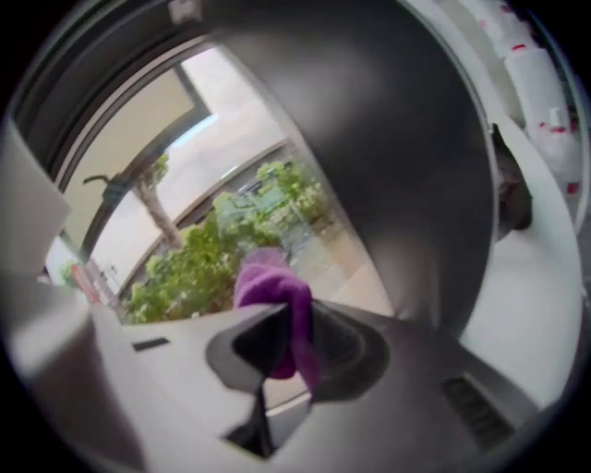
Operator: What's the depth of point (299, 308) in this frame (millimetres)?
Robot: 101
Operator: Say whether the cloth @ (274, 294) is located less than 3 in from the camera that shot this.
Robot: no
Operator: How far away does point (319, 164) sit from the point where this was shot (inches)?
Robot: 4.4
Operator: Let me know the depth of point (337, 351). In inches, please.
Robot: 2.7
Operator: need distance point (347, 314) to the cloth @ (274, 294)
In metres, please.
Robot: 0.057
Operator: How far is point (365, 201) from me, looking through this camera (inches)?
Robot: 3.9
